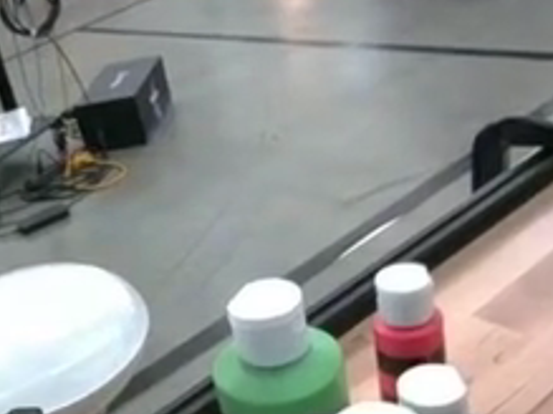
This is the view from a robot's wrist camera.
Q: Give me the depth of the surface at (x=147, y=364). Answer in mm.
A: Maybe 2008 millimeters.
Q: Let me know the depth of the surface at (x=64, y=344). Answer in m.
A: 0.289 meters or so.
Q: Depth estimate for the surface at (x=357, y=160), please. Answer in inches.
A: Estimated at 112.2 inches.
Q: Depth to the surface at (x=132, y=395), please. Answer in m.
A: About 1.891 meters.
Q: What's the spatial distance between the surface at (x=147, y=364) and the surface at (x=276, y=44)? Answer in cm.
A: About 247.1 centimeters, straight-line.
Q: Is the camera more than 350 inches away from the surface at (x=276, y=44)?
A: no
